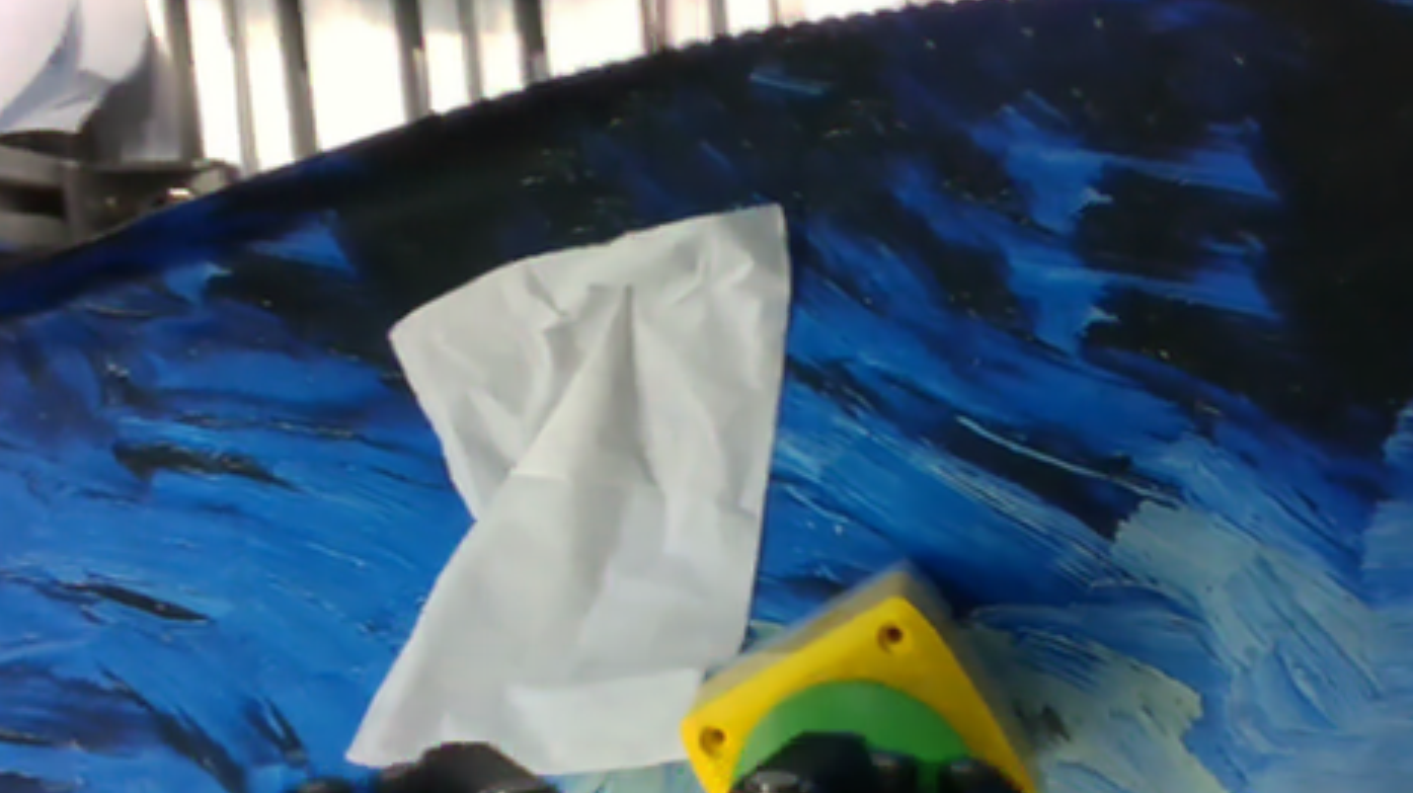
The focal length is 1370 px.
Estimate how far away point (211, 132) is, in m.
0.447
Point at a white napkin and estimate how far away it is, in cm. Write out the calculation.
Location: (594, 360)
Edges: (452, 474), (760, 505)
Apparent size = sqrt((760 - 452)^2 + (505 - 474)^2) = 310 px
True size ≈ 9.7 cm
Distance = focal length * true size / apparent size = 1370 * 9.7 / 310 = 42.9 cm
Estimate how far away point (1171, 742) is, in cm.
38.4
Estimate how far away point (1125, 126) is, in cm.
38.5
